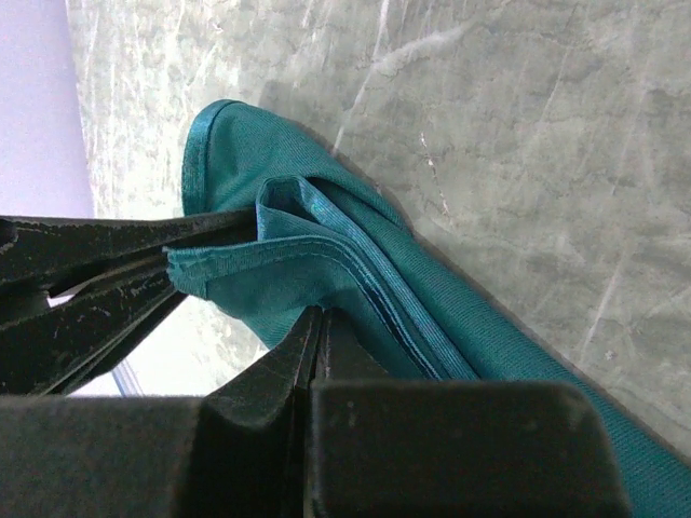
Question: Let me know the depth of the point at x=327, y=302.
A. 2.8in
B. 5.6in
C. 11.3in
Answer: B.

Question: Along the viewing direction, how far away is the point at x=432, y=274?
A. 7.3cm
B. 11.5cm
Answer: B.

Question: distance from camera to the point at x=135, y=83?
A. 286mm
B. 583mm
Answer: A.

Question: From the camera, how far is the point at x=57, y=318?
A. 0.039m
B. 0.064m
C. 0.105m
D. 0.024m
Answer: C.

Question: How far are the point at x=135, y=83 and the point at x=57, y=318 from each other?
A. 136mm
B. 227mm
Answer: B.

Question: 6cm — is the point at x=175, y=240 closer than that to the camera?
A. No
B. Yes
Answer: A.

